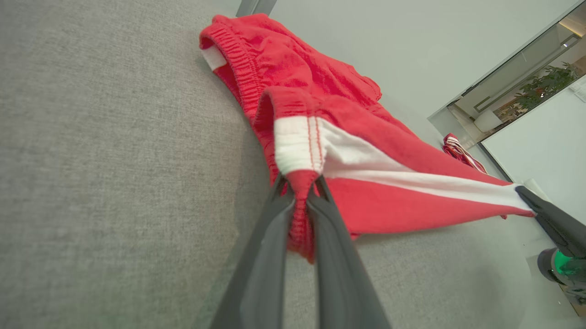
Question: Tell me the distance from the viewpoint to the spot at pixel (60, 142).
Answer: Approximately 0.094 metres.

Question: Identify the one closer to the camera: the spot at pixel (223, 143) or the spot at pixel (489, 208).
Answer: The spot at pixel (223, 143).

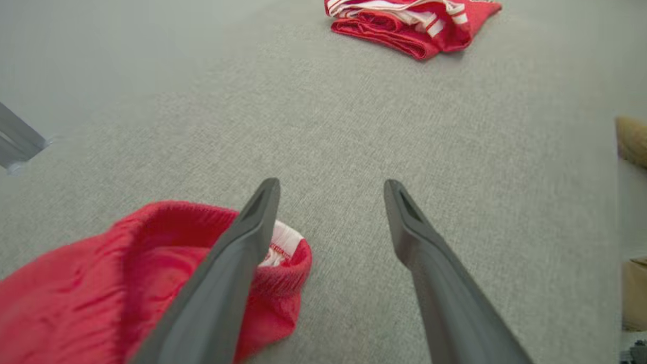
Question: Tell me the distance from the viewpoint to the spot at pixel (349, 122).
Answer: Approximately 0.213 metres.

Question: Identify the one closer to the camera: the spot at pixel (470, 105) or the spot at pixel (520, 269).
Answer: The spot at pixel (520, 269).

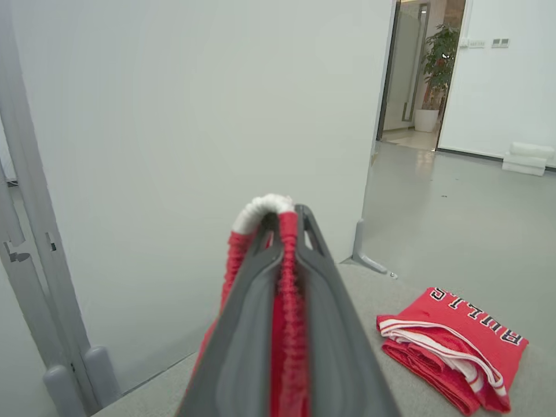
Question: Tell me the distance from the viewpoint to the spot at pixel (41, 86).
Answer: Approximately 0.385 metres.

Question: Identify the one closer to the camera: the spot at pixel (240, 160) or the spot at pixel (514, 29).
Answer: The spot at pixel (240, 160).

